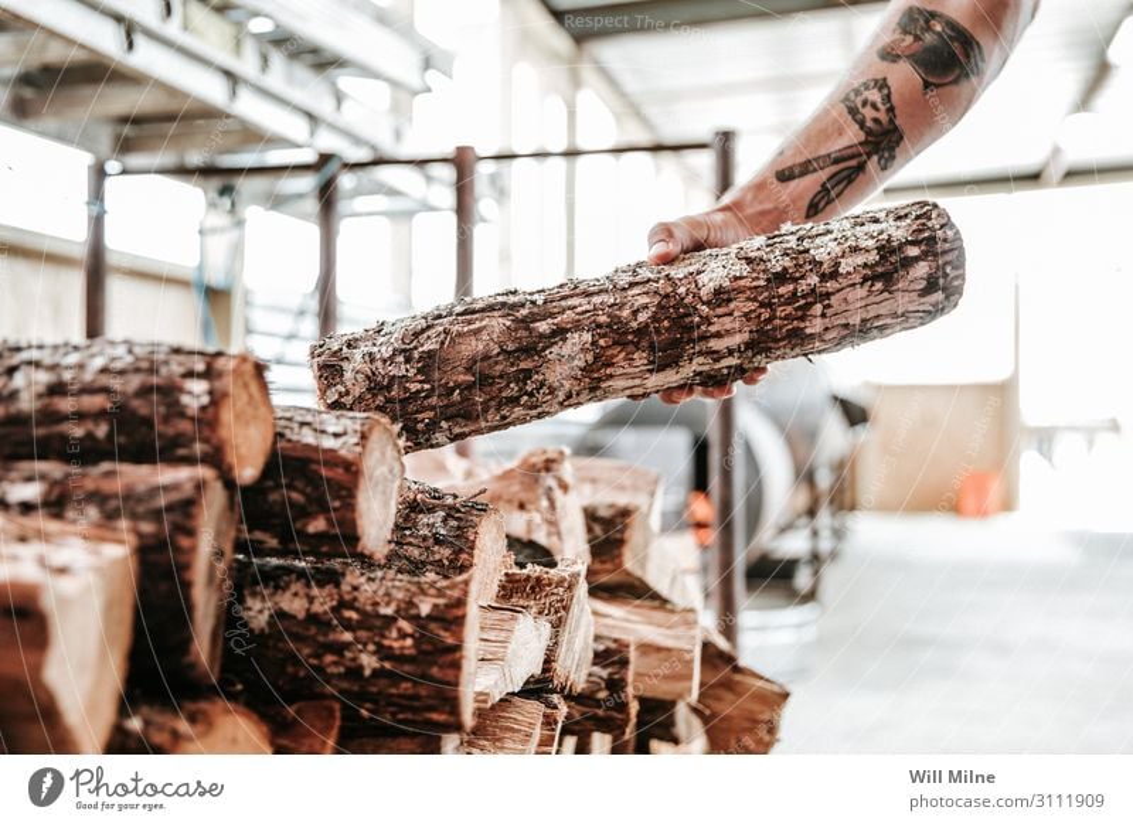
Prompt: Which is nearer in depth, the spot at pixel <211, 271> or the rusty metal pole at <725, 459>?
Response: spot at pixel <211, 271>

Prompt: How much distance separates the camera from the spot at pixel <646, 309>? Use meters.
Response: 1.008

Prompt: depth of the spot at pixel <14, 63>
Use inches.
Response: 39.0

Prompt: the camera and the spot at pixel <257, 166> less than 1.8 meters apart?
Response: yes

